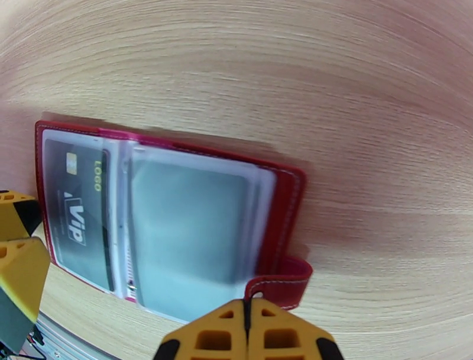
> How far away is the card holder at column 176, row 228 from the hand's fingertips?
~0.047 meters
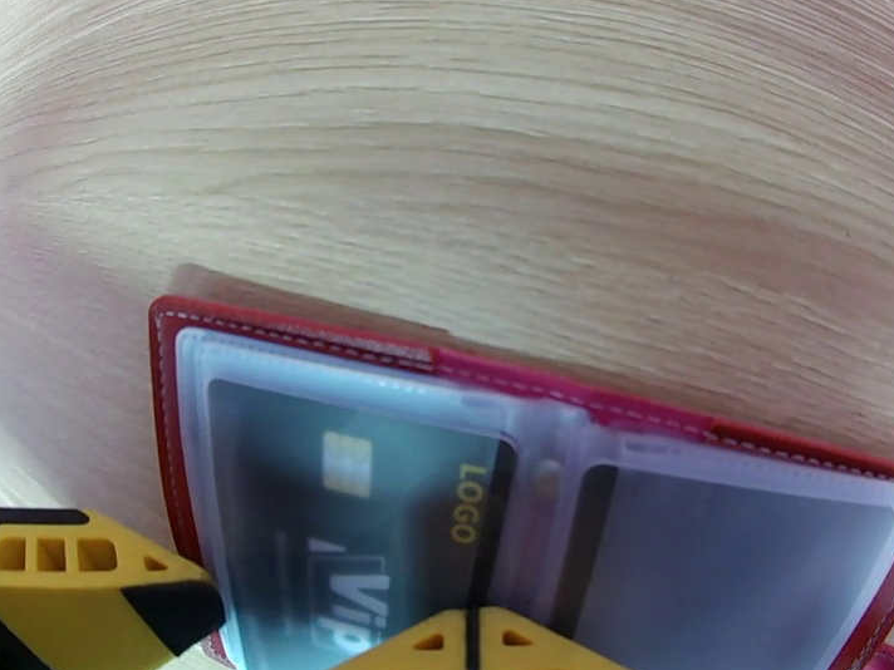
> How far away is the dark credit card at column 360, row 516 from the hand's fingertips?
~0.031 meters
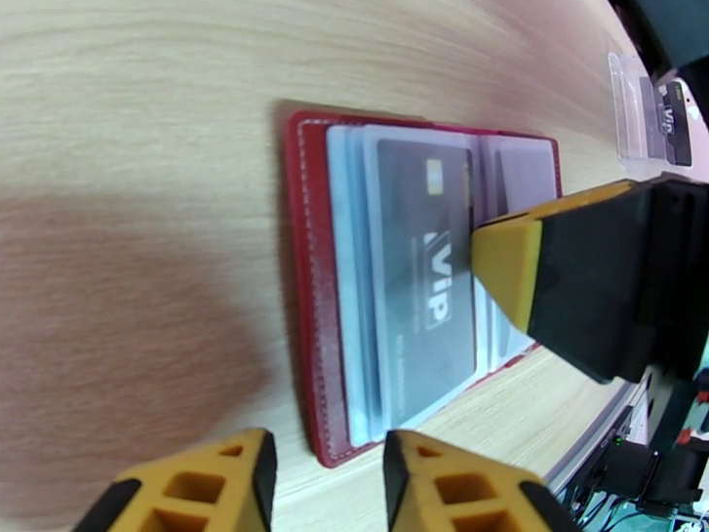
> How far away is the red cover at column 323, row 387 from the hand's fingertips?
~0.021 meters
